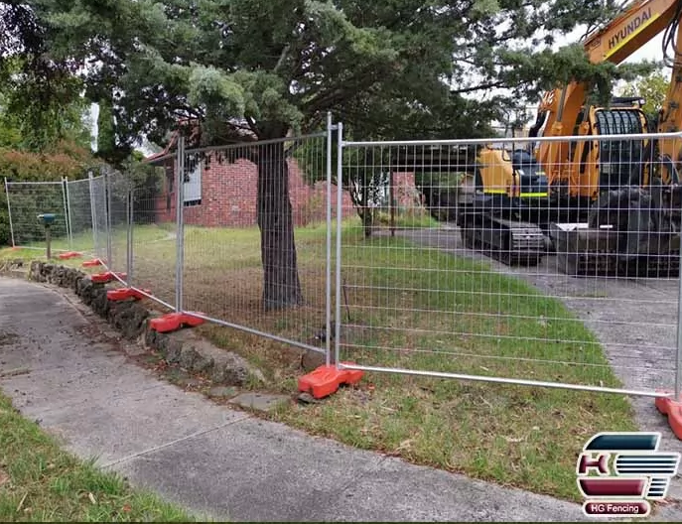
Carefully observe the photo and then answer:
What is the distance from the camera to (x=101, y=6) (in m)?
3.97

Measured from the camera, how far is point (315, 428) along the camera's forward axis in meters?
3.79

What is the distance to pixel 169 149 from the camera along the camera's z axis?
7394 mm

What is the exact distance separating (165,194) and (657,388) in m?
5.36

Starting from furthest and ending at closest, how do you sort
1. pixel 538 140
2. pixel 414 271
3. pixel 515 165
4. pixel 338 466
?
pixel 515 165, pixel 414 271, pixel 538 140, pixel 338 466

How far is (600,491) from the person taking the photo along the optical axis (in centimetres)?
295

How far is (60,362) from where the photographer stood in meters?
5.71

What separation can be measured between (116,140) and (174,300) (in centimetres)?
193

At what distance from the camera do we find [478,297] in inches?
238

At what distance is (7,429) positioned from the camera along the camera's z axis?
3.78 metres

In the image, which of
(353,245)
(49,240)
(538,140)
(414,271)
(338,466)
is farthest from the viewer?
(49,240)

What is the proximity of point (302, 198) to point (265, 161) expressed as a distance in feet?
1.70

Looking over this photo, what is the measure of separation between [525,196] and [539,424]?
15.5 feet

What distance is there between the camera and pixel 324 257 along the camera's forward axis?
4786 millimetres

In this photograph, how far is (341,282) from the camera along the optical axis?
5.05 meters

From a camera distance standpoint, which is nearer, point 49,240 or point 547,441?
point 547,441

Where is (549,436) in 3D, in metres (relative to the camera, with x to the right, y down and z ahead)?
(1.32, 1.10, 3.51)

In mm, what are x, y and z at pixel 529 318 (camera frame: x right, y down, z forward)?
(1942, 577, 5719)

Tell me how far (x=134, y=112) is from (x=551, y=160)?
6445 millimetres

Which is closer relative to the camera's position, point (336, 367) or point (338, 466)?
point (338, 466)

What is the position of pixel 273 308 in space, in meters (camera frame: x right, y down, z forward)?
(-0.68, 0.46, 5.60)

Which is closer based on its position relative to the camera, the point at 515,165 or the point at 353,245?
the point at 353,245

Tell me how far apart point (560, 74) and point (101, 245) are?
27.6 ft
